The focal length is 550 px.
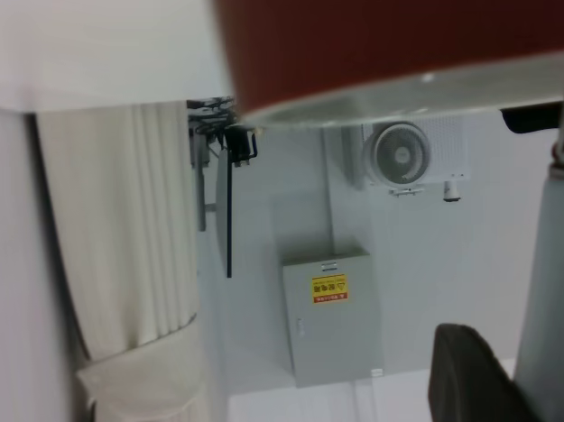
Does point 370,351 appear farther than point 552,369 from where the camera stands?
Yes

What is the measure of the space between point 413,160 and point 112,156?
233.8 centimetres

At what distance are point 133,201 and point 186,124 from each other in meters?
0.163

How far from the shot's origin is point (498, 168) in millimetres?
3339

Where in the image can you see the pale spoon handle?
(543, 292)

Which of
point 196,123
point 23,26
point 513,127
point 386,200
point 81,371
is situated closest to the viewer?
point 23,26

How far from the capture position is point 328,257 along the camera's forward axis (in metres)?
3.446

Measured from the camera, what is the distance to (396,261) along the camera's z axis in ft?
11.269

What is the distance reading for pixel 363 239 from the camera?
11.243 ft

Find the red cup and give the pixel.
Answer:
(383, 49)

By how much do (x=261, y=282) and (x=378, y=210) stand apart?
0.866 meters

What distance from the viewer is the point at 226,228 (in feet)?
5.667

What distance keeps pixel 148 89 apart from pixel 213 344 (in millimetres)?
3059

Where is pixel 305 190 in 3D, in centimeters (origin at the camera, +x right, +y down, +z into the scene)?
(14.6, -12.6, 340.4)

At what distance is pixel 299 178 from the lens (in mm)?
3396

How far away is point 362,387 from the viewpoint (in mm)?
3547

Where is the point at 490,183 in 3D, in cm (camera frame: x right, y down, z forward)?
(126.1, -16.7, 335.3)

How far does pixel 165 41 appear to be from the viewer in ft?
1.494

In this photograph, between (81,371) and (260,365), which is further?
(260,365)
